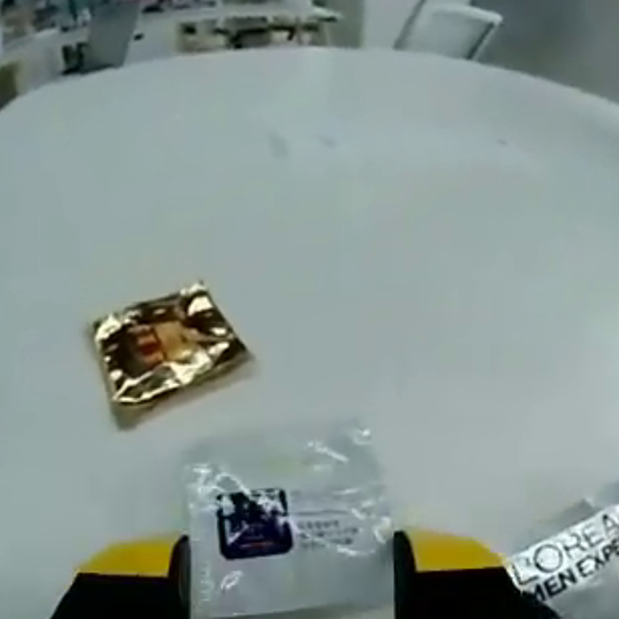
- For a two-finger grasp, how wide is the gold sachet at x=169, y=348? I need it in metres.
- 0.063 metres, roughly.
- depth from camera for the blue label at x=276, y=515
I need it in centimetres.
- Looks like 14.0 centimetres.
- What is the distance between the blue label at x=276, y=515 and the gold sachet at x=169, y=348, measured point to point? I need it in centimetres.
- 8.9 centimetres
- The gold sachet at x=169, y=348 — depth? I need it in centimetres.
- Around 18.7 centimetres.
